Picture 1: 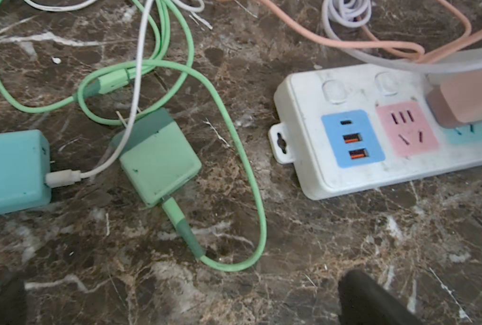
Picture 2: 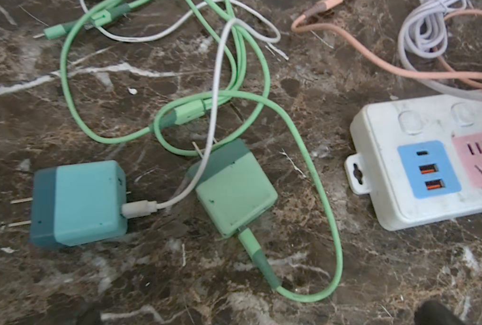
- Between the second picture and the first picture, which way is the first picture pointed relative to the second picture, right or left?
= right
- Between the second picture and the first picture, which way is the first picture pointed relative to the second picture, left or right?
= right
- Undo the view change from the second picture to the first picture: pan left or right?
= left
